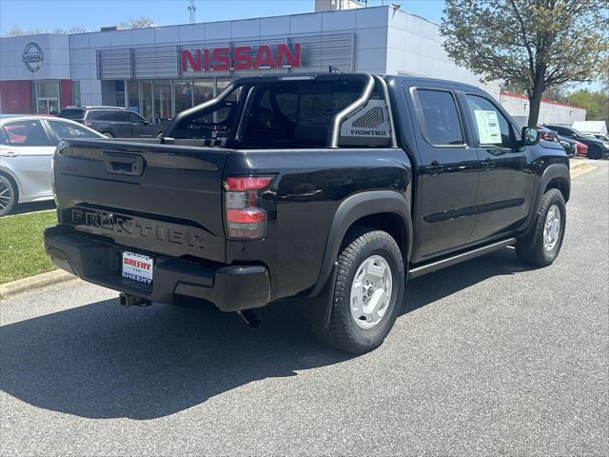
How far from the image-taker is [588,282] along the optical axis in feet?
20.8

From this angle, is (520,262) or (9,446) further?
(520,262)

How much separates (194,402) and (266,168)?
1461 mm

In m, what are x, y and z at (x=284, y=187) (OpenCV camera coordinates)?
(-0.11, -0.24, 3.52)

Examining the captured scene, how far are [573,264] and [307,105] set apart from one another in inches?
159

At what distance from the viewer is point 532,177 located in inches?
249

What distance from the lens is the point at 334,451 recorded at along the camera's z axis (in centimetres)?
306

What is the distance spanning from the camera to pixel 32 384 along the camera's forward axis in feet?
12.4

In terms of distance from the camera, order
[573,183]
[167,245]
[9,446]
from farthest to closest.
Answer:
[573,183]
[167,245]
[9,446]

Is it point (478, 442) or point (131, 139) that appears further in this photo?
point (131, 139)

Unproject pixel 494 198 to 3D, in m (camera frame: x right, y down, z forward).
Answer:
(1.80, -0.28, 5.68)

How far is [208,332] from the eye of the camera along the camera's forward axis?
4.70 m

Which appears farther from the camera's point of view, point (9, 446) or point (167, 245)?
point (167, 245)

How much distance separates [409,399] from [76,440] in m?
1.90

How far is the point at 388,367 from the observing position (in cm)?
411

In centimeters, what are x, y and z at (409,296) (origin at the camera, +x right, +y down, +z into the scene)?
(101, 65, 573)

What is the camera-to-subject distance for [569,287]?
20.2ft

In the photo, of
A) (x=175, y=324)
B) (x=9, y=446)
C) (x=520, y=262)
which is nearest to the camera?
(x=9, y=446)

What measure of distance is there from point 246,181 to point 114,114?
19031mm

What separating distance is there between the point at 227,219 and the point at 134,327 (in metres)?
1.92

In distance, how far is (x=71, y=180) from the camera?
4207 millimetres

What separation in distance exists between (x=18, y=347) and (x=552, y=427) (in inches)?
142

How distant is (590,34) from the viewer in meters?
18.0
